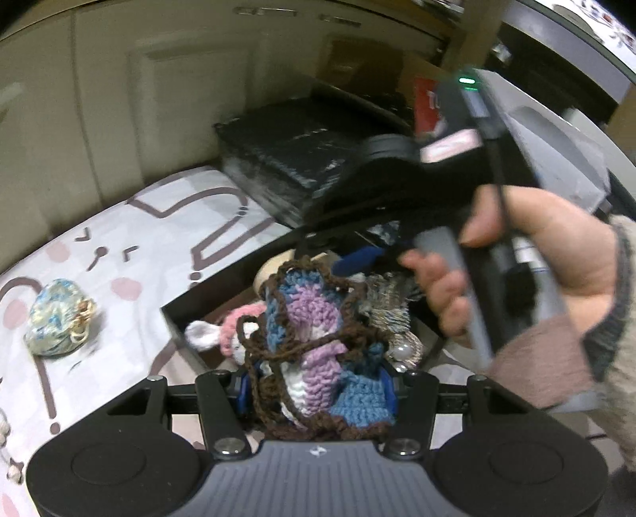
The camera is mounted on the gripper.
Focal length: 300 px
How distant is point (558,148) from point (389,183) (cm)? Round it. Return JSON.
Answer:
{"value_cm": 44}
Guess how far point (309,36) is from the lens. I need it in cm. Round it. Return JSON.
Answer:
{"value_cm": 37}
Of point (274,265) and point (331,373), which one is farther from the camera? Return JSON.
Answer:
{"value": "point (274,265)"}
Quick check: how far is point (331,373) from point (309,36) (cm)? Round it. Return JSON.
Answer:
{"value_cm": 54}
